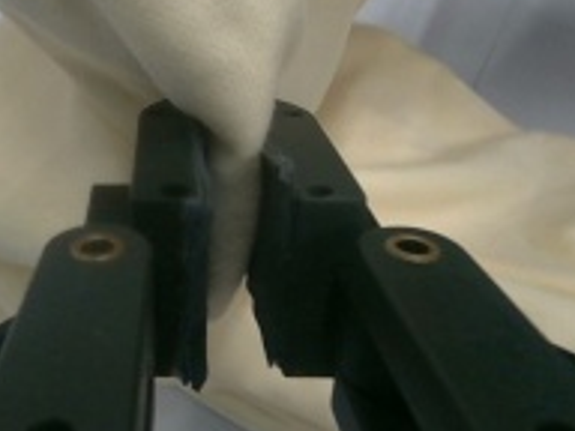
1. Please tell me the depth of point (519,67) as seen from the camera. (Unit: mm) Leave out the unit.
261
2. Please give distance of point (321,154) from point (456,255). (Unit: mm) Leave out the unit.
26
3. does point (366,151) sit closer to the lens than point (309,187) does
No
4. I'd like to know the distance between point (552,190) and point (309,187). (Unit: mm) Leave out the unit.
140
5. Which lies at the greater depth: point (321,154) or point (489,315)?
point (321,154)
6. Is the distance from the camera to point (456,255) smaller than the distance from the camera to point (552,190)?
Yes
